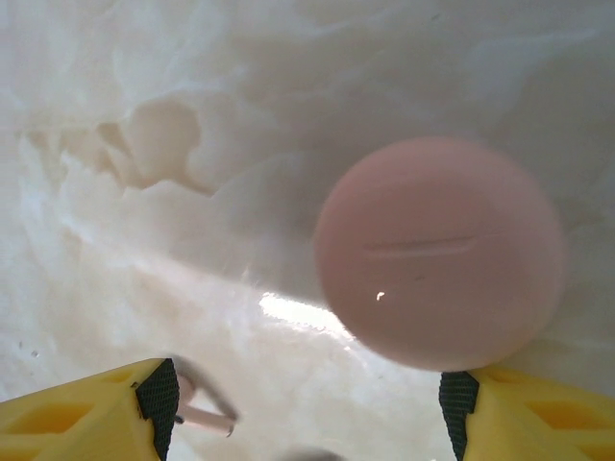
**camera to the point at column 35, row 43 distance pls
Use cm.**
12.2 centimetres

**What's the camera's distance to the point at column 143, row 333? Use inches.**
5.5 inches

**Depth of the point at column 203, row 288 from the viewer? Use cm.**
12.2 centimetres

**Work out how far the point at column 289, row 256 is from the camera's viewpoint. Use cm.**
10.6 centimetres

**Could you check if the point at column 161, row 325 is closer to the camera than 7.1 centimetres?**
no

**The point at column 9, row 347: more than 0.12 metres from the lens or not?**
yes

